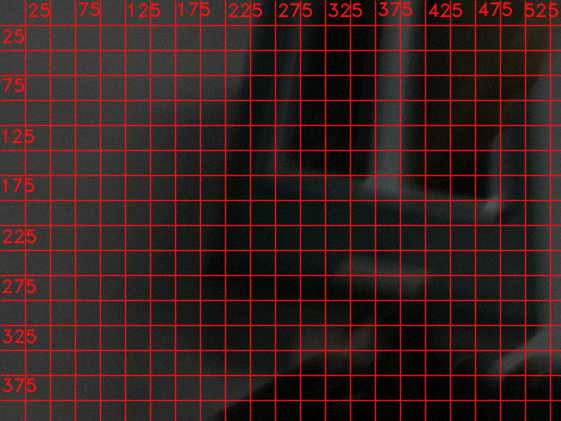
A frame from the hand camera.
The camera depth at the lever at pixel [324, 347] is 22.7 cm.
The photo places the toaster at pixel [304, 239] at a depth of 23.0 cm.
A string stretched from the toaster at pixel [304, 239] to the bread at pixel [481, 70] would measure 9.7 cm.
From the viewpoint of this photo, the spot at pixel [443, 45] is 29.4 cm away.
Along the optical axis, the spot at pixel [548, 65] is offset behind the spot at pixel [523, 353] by 10.1 cm.
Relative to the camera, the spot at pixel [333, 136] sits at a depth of 34.3 cm.
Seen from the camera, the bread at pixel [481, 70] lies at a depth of 24.7 cm.
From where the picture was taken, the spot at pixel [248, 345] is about 29.9 cm away.
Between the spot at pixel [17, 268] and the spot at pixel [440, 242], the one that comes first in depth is the spot at pixel [440, 242].
